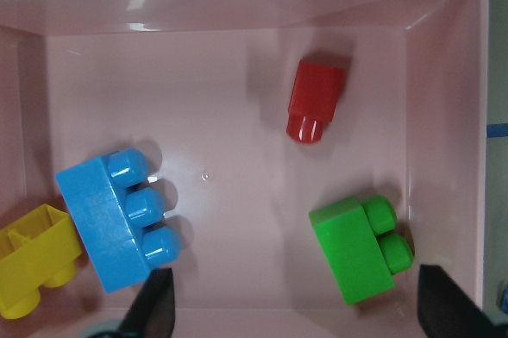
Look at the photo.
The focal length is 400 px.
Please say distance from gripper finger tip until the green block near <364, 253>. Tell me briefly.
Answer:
The green block near <364, 253> lies roughly 0.136 m from the fingertips.
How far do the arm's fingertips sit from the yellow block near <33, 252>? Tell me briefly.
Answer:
The yellow block near <33, 252> lies roughly 0.205 m from the fingertips.
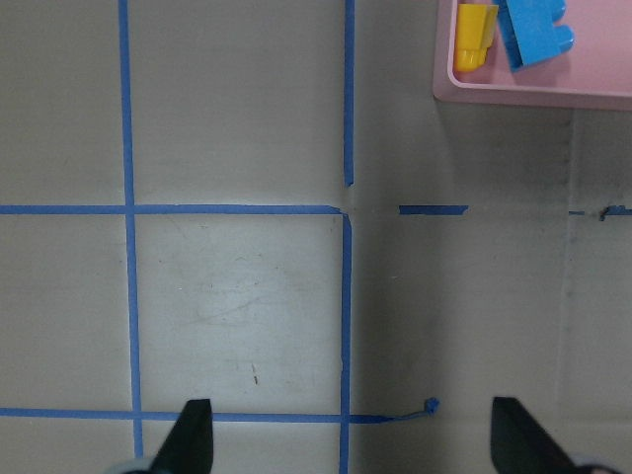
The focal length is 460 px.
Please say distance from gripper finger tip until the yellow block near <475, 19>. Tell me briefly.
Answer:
The yellow block near <475, 19> lies roughly 0.379 m from the fingertips.
